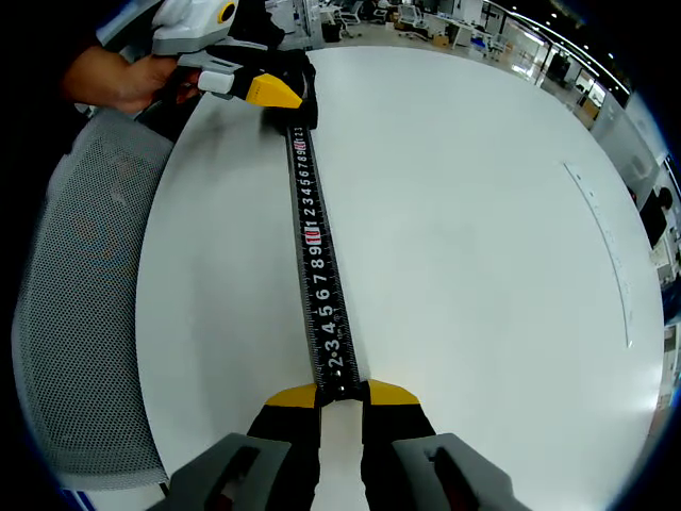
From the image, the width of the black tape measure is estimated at 0.021 metres.
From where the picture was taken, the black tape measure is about 0.114 metres away.
